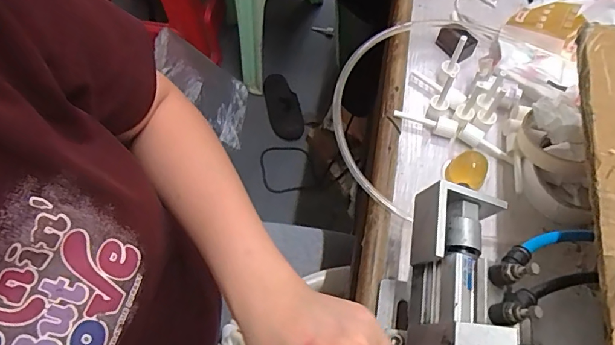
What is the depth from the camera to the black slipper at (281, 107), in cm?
129.0
